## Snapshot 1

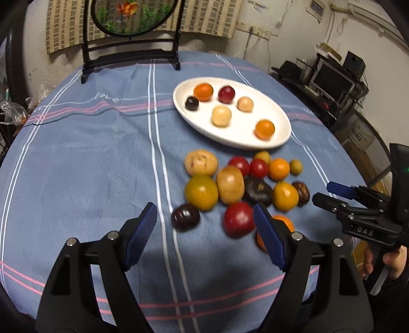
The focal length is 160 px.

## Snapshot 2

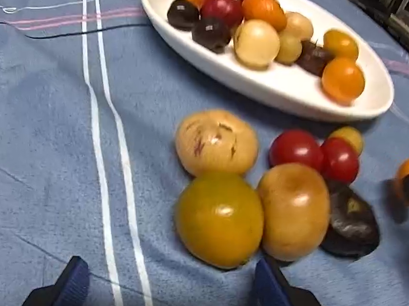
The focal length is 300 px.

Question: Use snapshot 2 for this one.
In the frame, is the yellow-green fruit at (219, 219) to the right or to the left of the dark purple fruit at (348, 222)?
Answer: left

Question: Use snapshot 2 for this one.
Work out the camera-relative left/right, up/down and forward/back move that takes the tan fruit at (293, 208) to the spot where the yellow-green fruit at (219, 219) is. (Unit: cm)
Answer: 3.2 cm left; 0.3 cm down; 0.3 cm back

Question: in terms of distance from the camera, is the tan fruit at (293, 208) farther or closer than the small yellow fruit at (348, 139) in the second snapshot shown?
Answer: closer

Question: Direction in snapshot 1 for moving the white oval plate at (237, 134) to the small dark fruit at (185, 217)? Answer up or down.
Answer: down

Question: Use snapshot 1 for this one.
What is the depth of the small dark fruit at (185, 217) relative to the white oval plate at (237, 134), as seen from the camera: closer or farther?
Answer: closer

